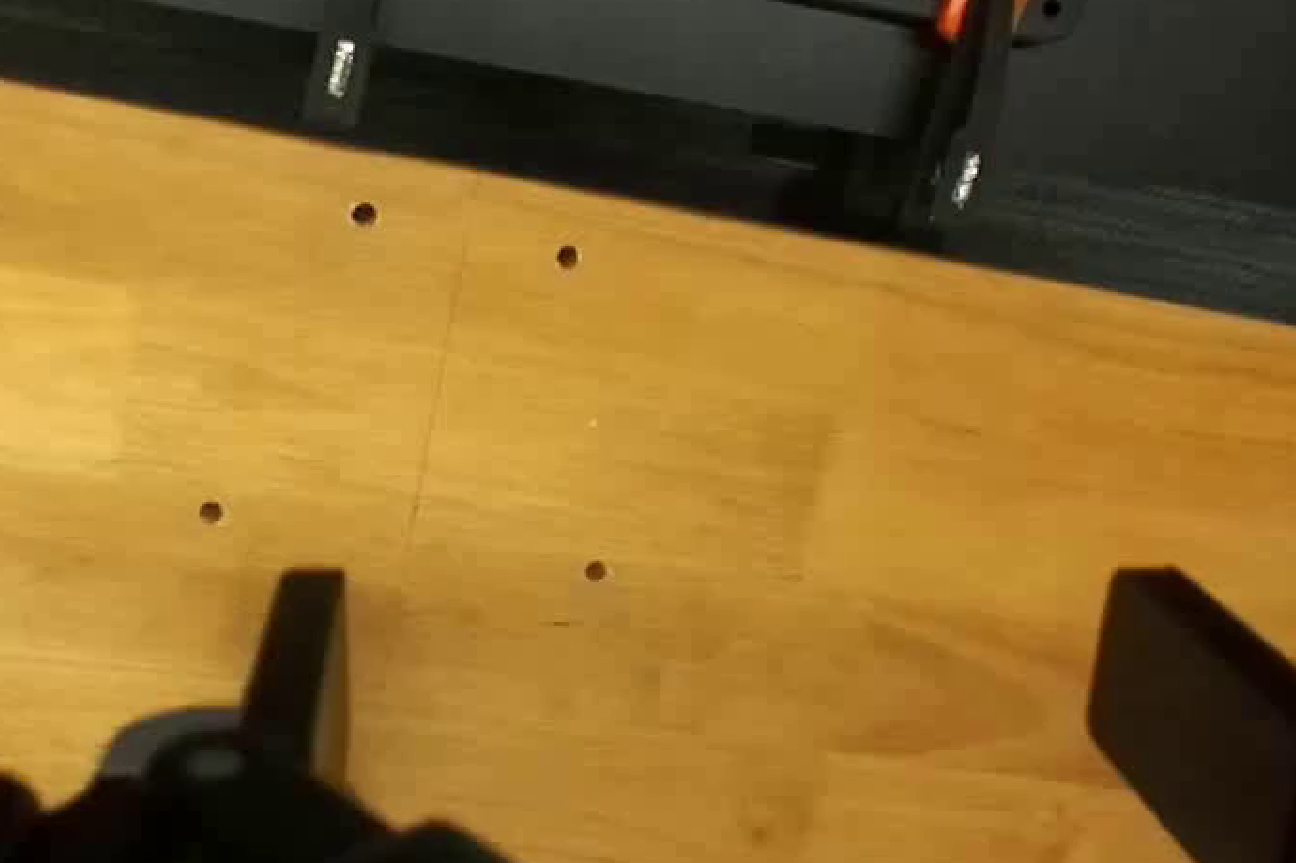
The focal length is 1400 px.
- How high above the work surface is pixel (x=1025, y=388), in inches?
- ~0.0 inches.
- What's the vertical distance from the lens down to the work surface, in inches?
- ~21.2 inches.
